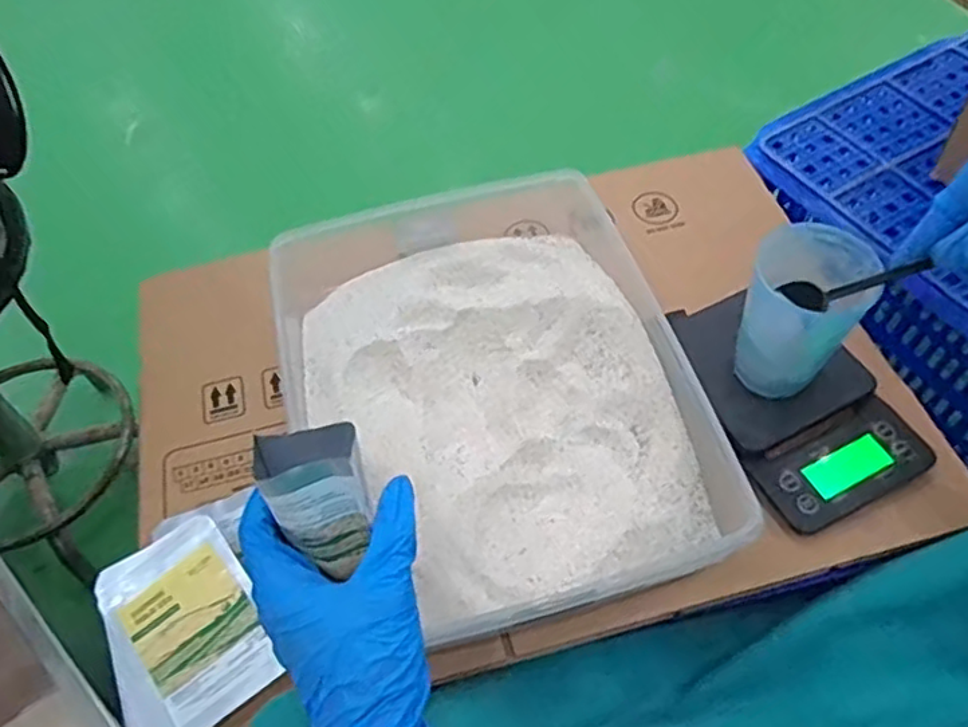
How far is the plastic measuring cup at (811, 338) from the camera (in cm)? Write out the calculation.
Edges: (793, 223), (793, 395)
Physical span ≈ 12.2 cm
Apparent span = 395 − 223 = 172 px
Focal length ≈ 760 px
Depth = focal length × physical span ÷ apparent span = 760 × 12.2 ÷ 172 = 53.9 cm
